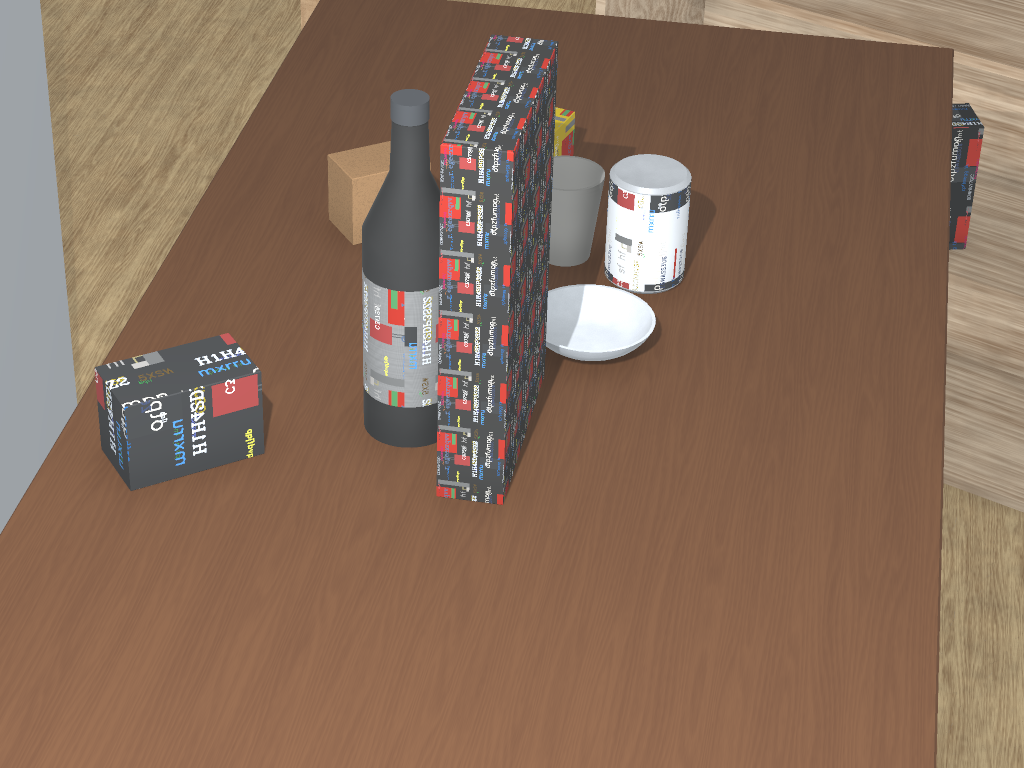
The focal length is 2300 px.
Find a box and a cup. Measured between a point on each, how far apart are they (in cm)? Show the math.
Box: at (494, 265), depth ≈ 171.2 cm
Cup: at (574, 209), depth ≈ 210.7 cm
Gap in the image plane ≈ 10.1 cm
Depth gap = 210.7 − 171.2 = 39.5 cm
Distance = √(gap in the image plane² + depth gap²) = √(10.1² + 39.5²) = 40.8 cm
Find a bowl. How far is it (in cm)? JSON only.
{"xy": [596, 322], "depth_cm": 206.0}
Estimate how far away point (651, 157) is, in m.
2.101
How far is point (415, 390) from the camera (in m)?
1.864
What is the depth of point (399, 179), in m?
1.784
